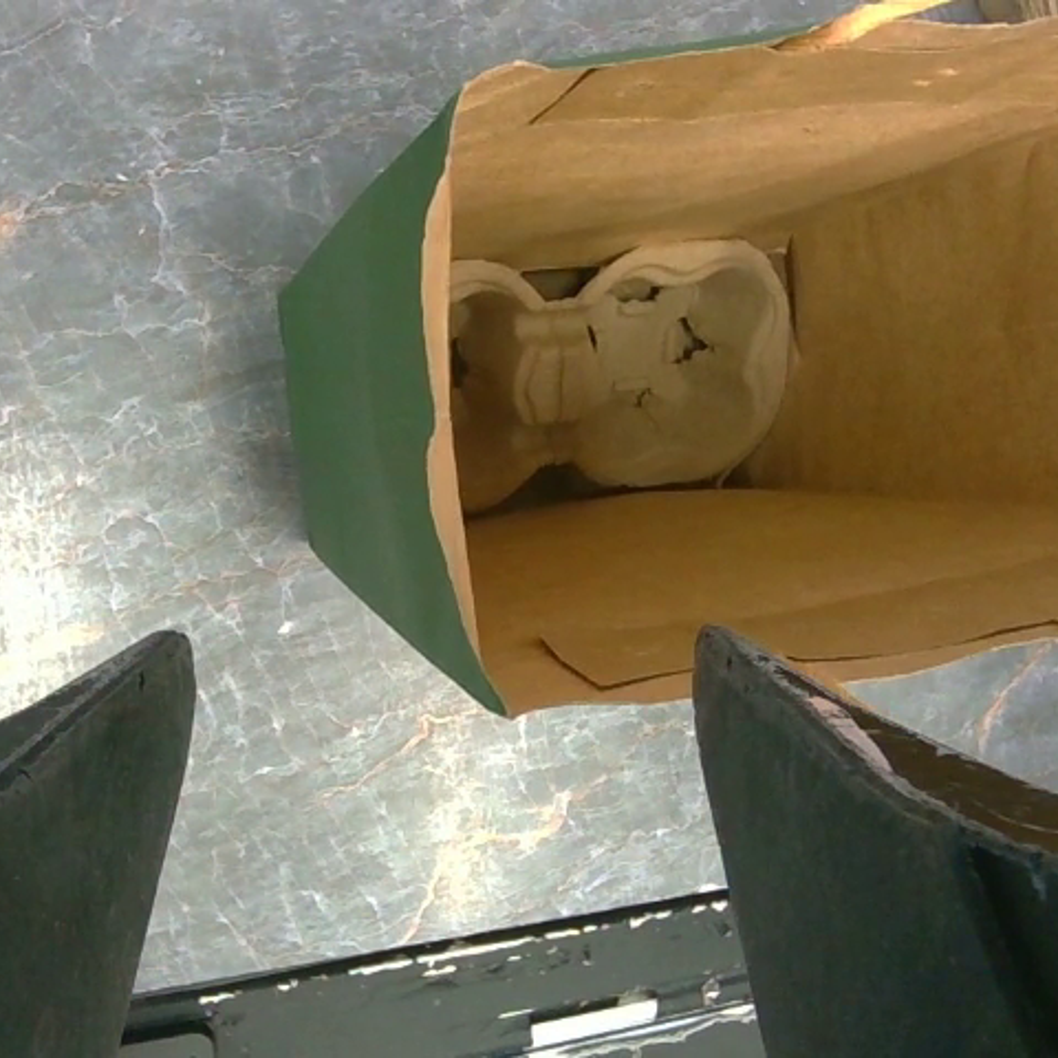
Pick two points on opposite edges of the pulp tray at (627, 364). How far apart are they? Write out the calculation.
Real size ≈ 10.0 cm
Edge pixels: (612, 261), (633, 485)
Size in pixels = √((633 − 612)² + (485 − 261)²) = 225 px
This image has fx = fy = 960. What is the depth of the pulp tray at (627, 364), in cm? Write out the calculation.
Distance = focal length × real size / size in pixels = 960 × 10.0 / 225 = 42.7 cm
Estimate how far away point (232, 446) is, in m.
0.410
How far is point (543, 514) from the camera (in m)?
0.410
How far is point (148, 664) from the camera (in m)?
0.127
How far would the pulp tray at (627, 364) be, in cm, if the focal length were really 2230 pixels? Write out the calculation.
Distance = focal length × real size / size in pixels = 2230 × 10.0 / 225 = 99.1 cm
